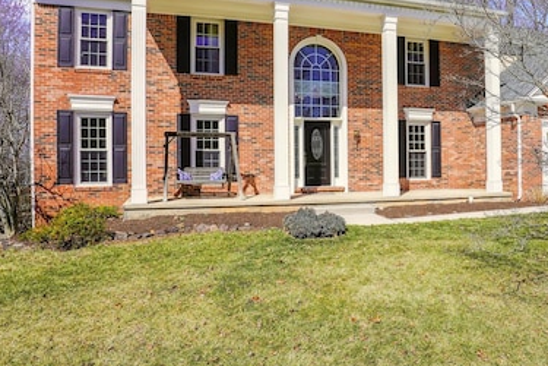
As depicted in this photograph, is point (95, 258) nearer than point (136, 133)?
Yes

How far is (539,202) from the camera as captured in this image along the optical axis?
10.7 m

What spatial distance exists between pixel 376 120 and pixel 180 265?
26.3 feet

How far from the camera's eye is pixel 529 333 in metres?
4.24

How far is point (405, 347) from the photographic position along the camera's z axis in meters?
4.23

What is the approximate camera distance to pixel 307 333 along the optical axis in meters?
4.67

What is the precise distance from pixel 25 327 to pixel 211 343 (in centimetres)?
221

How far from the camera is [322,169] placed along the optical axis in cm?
1313

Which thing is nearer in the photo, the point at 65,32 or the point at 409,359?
the point at 409,359

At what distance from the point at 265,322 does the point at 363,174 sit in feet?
28.6

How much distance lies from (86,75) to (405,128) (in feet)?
29.2

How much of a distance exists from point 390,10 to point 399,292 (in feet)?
27.8

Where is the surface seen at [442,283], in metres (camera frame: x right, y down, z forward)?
(2.22, 1.31, 5.56)

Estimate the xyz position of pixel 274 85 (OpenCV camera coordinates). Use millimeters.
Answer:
(44, -2649, 11703)

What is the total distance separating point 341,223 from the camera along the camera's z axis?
8.18m

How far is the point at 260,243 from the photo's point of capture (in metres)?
7.90

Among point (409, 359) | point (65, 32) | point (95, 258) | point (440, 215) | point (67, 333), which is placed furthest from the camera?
point (65, 32)

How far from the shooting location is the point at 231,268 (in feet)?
21.9

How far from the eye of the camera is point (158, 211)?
10468 mm

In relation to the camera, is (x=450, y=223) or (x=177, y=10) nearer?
(x=450, y=223)

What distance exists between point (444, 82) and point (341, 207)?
18.8 feet

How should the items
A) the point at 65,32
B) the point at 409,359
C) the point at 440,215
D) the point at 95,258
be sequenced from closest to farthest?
the point at 409,359 → the point at 95,258 → the point at 440,215 → the point at 65,32

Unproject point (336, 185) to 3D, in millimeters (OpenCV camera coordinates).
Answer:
(1965, 50, 13160)
